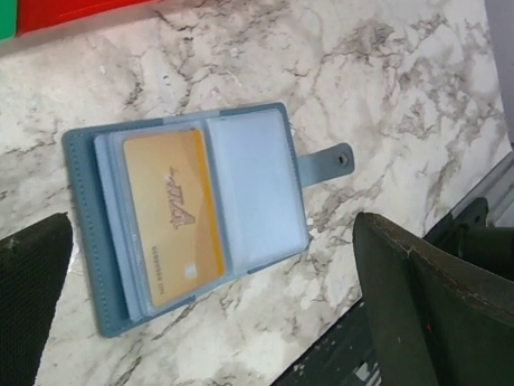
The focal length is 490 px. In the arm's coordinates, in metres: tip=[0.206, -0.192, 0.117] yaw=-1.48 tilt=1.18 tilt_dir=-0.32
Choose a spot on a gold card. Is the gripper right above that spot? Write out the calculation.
Gold card: at (167, 162)
Spot straight below the gripper: (58, 225)
Offset right in the image ≈ 0.053 m
Offset up in the image ≈ 0.034 m
Image right, in the arm's axes = (cos(yaw), sin(yaw)) = (cos(-1.48), sin(-1.48)) = (0.091, -0.996)
Image up, in the arm's axes = (-sin(yaw), cos(yaw)) = (0.996, 0.091)
Move = offset right * image right + offset up * image up = 0.053 * (0.091, -0.996) + 0.034 * (0.996, 0.091) = (0.039, -0.050) m
New position = tip + move = (0.206, -0.192) + (0.039, -0.050) = (0.245, -0.242) m
Distance to move = sqrt(0.039^2 + (-0.050)^2) = 0.063 m
Lined up (within 0.02 m)? 0.063 >= 0.02, so no
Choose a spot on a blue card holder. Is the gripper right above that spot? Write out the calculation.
Blue card holder: at (319, 167)
Spot straight below the gripper: (58, 225)
Offset right in the image ≈ 0.178 m
Offset up in the image ≈ 0.041 m
Image right, in the arm's axes = (cos(yaw), sin(yaw)) = (cos(-1.48), sin(-1.48)) = (0.091, -0.996)
Image up, in the arm's axes = (-sin(yaw), cos(yaw)) = (0.996, 0.091)
Move = offset right * image right + offset up * image up = 0.178 * (0.091, -0.996) + 0.041 * (0.996, 0.091) = (0.057, -0.174) m
New position = tip + move = (0.206, -0.192) + (0.057, -0.174) = (0.263, -0.366) m
Distance to move = sqrt(0.057^2 + (-0.174)^2) = 0.183 m
Lined up (within 0.02 m)? 0.183 >= 0.02, so no
